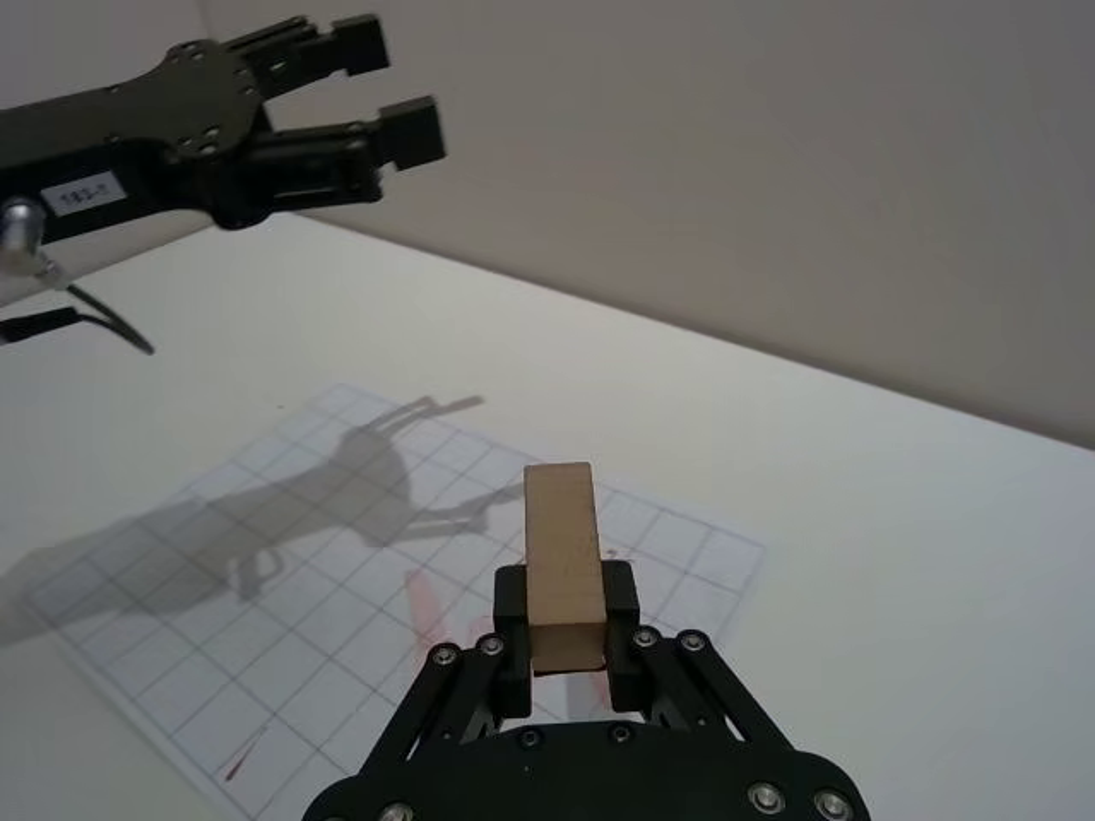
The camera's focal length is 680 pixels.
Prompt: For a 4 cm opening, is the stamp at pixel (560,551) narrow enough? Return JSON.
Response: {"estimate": true}

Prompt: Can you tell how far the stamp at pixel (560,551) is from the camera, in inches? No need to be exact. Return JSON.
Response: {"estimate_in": 7}

